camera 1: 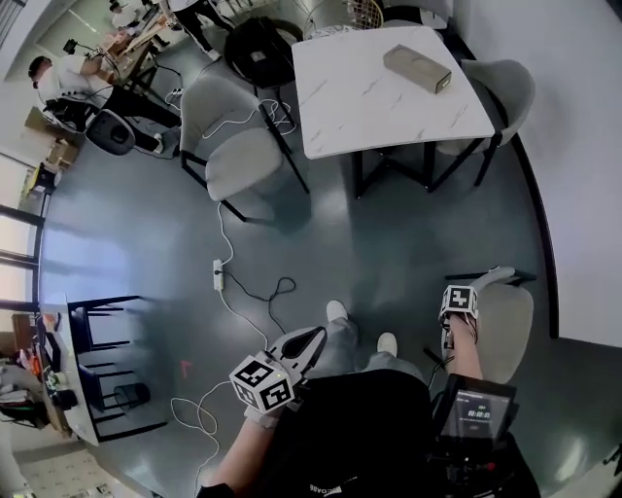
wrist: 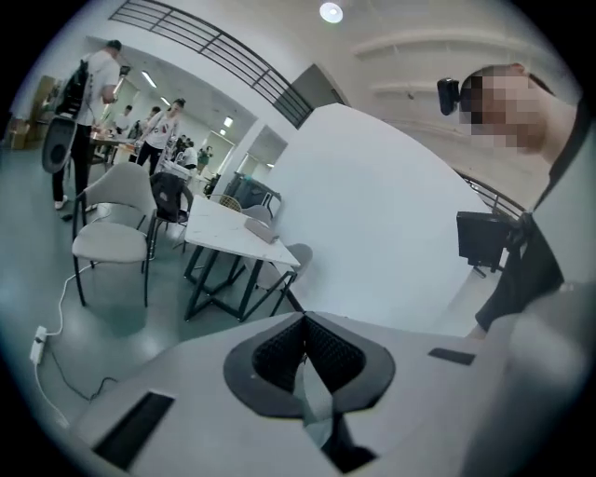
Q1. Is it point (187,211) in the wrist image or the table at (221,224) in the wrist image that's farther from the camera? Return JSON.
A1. {"value": "point (187,211) in the wrist image"}

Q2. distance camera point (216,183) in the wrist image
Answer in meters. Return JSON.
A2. {"value_m": 3.07}

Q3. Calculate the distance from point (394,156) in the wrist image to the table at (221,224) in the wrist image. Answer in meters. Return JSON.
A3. {"value_m": 1.91}

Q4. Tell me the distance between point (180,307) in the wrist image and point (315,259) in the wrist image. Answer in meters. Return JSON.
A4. {"value_m": 1.43}

